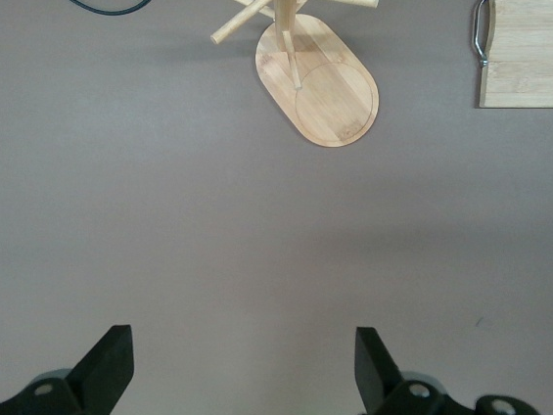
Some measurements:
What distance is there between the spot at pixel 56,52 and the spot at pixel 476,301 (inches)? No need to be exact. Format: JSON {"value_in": 32}
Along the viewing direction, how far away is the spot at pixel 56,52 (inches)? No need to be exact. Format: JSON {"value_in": 23}
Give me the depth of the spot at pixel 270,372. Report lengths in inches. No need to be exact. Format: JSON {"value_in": 27}
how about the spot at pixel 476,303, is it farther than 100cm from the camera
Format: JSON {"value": false}
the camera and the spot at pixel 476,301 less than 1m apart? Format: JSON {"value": true}
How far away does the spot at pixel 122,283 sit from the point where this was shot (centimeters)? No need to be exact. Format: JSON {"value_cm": 65}
